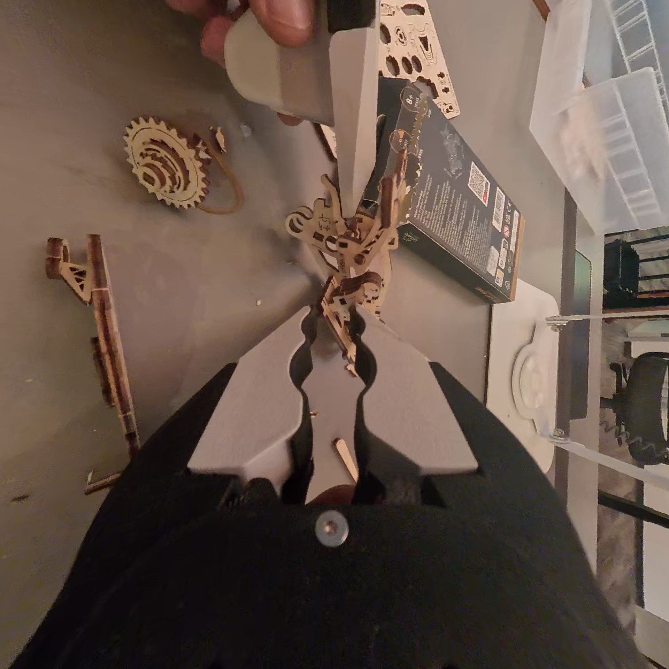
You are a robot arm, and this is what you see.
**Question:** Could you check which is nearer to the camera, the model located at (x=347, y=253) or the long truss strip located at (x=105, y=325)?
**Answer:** long truss strip

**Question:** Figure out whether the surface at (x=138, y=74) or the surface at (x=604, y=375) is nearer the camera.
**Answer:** surface at (x=138, y=74)

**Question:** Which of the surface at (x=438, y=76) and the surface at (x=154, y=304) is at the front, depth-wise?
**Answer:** surface at (x=154, y=304)

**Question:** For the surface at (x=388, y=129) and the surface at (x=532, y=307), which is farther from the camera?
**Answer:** surface at (x=532, y=307)

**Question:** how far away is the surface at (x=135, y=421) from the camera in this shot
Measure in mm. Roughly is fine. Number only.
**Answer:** 124

